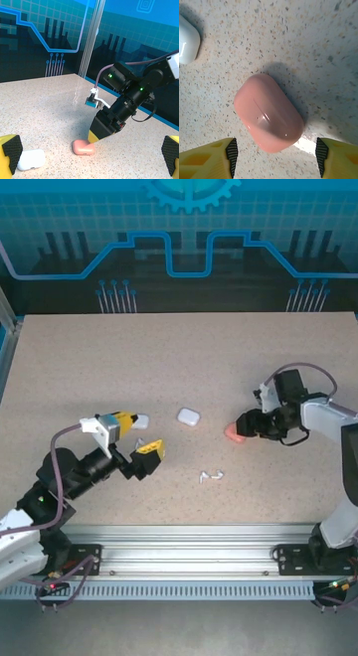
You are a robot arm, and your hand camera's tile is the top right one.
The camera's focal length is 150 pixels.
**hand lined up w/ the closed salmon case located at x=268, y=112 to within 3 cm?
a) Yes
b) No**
a

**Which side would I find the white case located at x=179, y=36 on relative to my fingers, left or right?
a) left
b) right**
a

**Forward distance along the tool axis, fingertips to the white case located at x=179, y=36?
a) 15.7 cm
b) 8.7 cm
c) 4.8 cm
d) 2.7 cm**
b

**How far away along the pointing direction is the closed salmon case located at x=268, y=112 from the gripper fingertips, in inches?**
0.6 in

